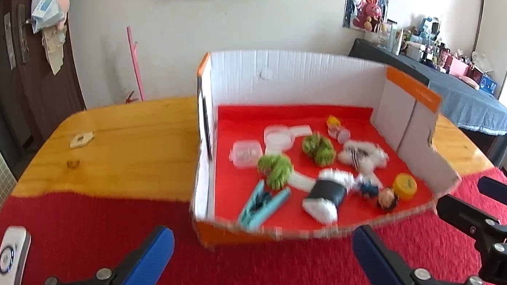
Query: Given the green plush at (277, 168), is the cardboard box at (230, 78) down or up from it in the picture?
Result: Up.
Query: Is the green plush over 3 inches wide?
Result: No.
